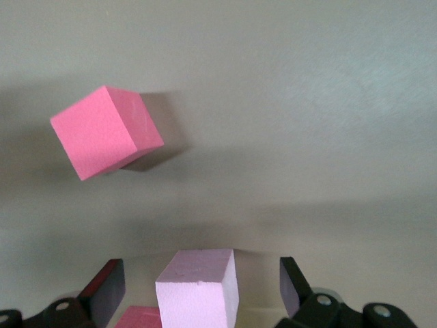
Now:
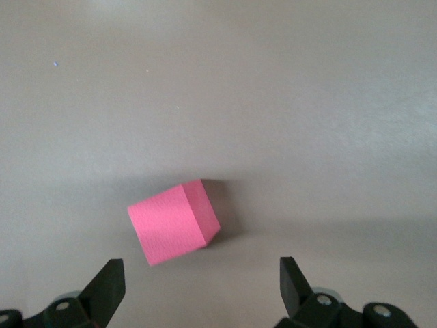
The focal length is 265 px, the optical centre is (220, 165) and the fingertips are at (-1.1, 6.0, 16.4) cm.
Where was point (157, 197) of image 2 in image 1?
[80, 103]
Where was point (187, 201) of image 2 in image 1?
[114, 107]
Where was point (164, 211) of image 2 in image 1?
[90, 119]
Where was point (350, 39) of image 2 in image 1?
out of view
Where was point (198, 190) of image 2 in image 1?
[134, 103]
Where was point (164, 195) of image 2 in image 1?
[87, 99]
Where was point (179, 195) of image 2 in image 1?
[104, 98]
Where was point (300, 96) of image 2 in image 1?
out of view
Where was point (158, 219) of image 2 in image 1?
[85, 128]
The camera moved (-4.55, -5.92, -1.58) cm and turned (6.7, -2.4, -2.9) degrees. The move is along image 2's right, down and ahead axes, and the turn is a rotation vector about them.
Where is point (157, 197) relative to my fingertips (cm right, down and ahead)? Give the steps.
In image 1: (80, 103)
Lens distortion: small
Without the rotation = (80, 103) rotated by (-6.7, 2.4, 2.9) degrees = (99, 129)
Shift in y = 129 - 197 = -68 px
Pixels from centre = 129 - 165 = -36 px
Depth = (focal length * move down - pixels from centre * move ahead) / shift = (265 * (-5.92) - (-36) * (-1.58)) / (-68) = (-1568.8 - 56.88) / (-68) = -1625.68 / (-68) = 23.9 cm
Right of the camera = (x - centre x) * depth / focal length = (157 - 220) * 23.9 / 265 = -5.7 cm
Down from the camera = (y - centre y) * depth / focal length = (197 - 165) * 23.9 / 265 = 2.9 cm
From the fingertips = (right, down, depth) - fingertips = (-5.7, 2.9, 23.9) - (-1.1, 6.0, 16.4) = (-4.6, -3.1, 7.5) cm
Between the fingers? no
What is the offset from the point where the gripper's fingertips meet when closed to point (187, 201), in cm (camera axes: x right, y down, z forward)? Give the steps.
In image 1: (114, 107)
Lens distortion: small
Without the rotation = (114, 107) rotated by (-6.7, 2.4, 2.9) degrees = (131, 135)
Shift in y = 135 - 201 = -66 px
Pixels from centre = 135 - 165 = -30 px
Depth = (focal length * move down - pixels from centre * move ahead) / shift = (265 * (-5.92) - (-30) * (-1.58)) / (-66) = (-1568.8 - 47.4) / (-66) = -1616.2 / (-66) = 24.5 cm
Right of the camera = (x - centre x) * depth / focal length = (187 - 220) * 24.5 / 265 = -3.1 cm
Down from the camera = (y - centre y) * depth / focal length = (201 - 165) * 24.5 / 265 = 3.3 cm
From the fingertips = (right, down, depth) - fingertips = (-3.1, 3.3, 24.5) - (-1.1, 6.0, 16.4) = (-2.0, -2.7, 8.1) cm
Between the fingers? no
